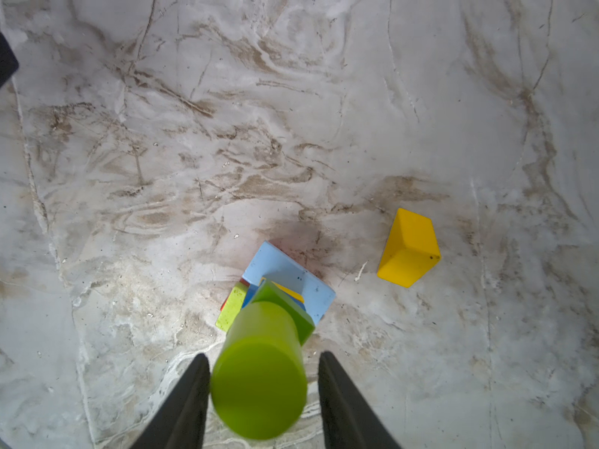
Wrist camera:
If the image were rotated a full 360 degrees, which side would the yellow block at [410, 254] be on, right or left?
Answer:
Right
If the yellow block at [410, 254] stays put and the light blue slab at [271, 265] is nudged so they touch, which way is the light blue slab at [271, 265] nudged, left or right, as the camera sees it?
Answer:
Right
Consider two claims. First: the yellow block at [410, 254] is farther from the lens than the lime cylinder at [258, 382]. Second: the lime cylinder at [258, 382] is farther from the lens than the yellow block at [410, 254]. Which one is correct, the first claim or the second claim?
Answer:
The first claim
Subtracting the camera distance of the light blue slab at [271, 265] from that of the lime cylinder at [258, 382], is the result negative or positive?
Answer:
Negative
